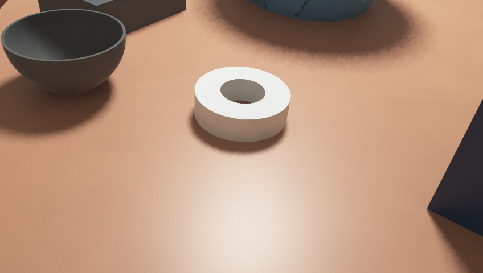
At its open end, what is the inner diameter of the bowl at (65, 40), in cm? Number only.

7.9

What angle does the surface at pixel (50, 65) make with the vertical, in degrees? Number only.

2

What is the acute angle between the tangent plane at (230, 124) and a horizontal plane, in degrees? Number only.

90

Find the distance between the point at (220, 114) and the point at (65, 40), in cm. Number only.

15.2

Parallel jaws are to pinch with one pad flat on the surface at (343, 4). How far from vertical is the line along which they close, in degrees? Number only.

68

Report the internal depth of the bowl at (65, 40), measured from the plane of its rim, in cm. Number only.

3.4

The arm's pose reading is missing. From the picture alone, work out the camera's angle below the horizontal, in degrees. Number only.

38

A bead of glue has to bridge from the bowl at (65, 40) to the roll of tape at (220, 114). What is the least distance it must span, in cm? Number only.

5.7

